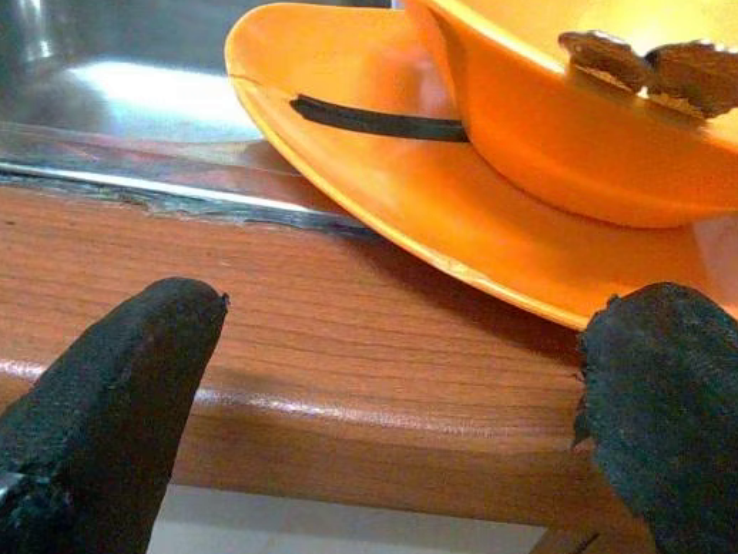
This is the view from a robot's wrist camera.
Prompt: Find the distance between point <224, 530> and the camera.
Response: 18.3 cm

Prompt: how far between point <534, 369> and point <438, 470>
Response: 3.4 cm

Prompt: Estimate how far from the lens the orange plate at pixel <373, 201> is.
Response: 15.6 cm

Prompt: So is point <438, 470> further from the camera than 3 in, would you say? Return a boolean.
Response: true

